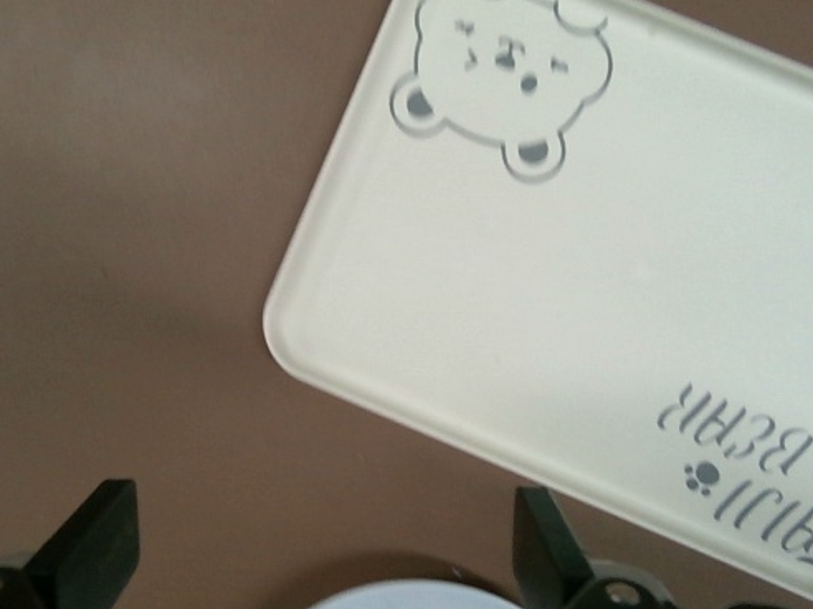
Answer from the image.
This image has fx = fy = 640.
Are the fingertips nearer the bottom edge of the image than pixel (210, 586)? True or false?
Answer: False.
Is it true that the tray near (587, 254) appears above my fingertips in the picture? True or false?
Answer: True.
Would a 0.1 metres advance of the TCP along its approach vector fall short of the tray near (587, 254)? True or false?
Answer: True.
